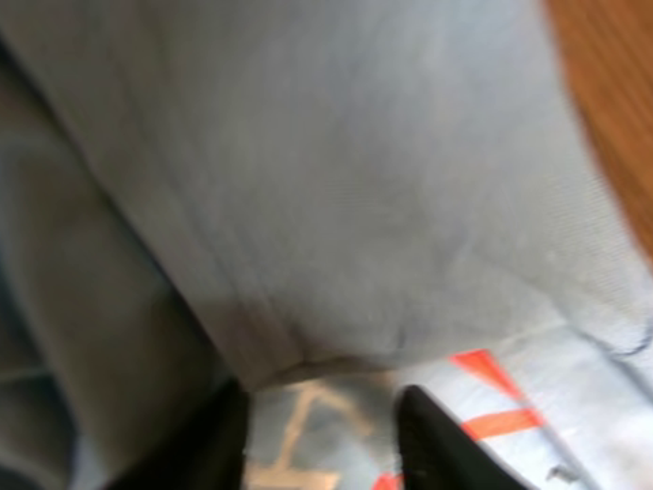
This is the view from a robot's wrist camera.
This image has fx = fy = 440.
Q: For the log: distance between point 336,395 and point 482,398 in inches?
A: 1.7 inches.
Q: Is point 222,436 farther from the camera than point 336,395, or is it the other way around?
A: Point 336,395.
Q: Is point 482,398 less than 7.7 inches out from the lens? Return a boolean.
A: True
Q: how far point 486,48 from point 238,384
Measure in inches.
A: 3.5 inches.
Q: What's the range from the camera to point 444,52 in inches?
A: 3.6 inches.
Q: Please determine how far apart point 192,336 and point 444,52 are. Measure in inches.
A: 3.1 inches.
Q: For this image, determine the depth of point 192,336. Measure in inches.
A: 3.6 inches.
Q: Find the depth of point 238,384. Measure in inches.
A: 3.6 inches.
